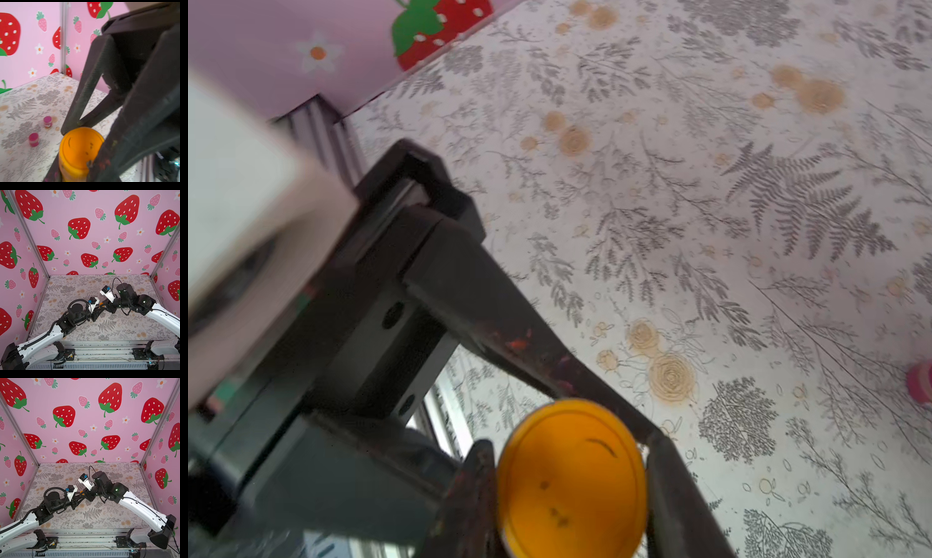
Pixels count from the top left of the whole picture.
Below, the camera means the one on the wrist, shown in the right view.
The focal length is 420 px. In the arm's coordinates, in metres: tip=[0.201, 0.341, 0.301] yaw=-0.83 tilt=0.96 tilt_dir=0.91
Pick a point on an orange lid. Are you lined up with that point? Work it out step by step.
Orange lid: at (573, 497)
Where the gripper would land if lowered straight down: (570, 466)
Offset right in the picture ≈ 0.003 m
Offset up in the picture ≈ -0.006 m
Picture right, in the arm's axes = (cos(yaw), sin(yaw)) = (cos(-0.83), sin(-0.83)) = (0.675, -0.738)
Picture up, in the arm's axes = (-sin(yaw), cos(yaw)) = (0.738, 0.675)
Move = offset right · picture right + offset up · picture up = 0.003 · (0.675, -0.738) + (-0.006) · (0.738, 0.675) = (-0.002, -0.006) m
Goal = tip + move = (0.201, 0.341) + (-0.002, -0.006) = (0.199, 0.335) m
Distance to move = √((-0.002)² + (-0.006)²) = 0.006 m
Lined up (within 0.02 m)? 0.006 < 0.02, so yes
